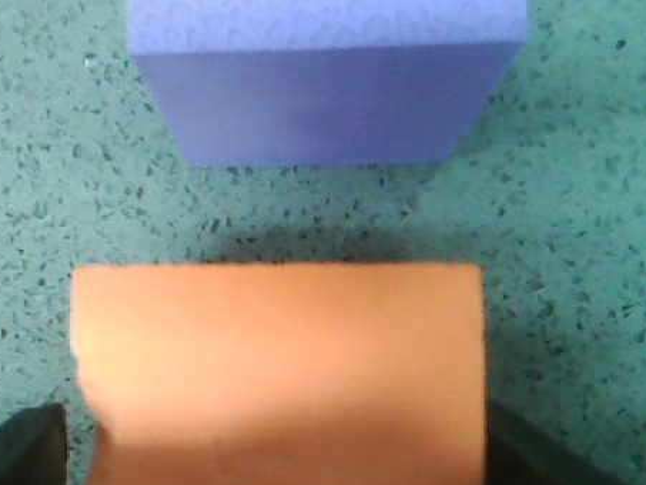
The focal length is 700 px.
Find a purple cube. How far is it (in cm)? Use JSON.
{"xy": [267, 69], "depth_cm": 11.0}
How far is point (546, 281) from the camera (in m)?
0.156
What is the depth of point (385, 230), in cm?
16.0
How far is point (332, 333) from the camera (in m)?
0.100
